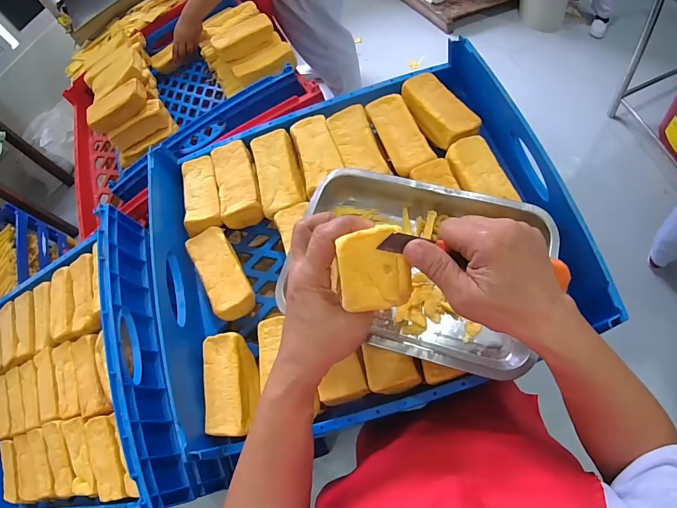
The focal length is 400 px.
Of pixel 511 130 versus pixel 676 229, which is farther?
pixel 676 229

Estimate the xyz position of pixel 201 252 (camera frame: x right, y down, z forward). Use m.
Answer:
(-0.200, -0.005, 0.561)

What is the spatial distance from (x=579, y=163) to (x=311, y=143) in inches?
58.94

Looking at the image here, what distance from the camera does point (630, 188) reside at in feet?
4.66

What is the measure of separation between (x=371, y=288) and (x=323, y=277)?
4.0 cm

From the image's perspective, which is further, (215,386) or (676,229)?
(676,229)

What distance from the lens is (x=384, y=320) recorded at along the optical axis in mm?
461

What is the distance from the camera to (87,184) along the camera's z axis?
0.95 m

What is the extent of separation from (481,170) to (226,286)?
38.5 cm

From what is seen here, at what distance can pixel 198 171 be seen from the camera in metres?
0.62

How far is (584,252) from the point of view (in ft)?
1.33

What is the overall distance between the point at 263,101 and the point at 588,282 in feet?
2.35

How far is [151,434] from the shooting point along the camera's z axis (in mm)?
523

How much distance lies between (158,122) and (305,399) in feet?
2.33

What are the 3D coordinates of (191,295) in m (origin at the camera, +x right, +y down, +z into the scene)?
(-0.223, 0.060, 0.573)

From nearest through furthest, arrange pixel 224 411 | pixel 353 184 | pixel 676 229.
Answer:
pixel 224 411, pixel 353 184, pixel 676 229

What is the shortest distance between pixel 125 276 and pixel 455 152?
0.54 metres

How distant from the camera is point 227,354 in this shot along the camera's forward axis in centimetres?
49.7

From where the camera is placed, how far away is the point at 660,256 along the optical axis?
46.10 inches

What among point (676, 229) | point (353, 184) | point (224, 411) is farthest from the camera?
point (676, 229)

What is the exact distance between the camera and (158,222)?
21.58 inches

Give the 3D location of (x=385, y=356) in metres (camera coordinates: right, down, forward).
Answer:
(0.055, 0.119, 0.449)
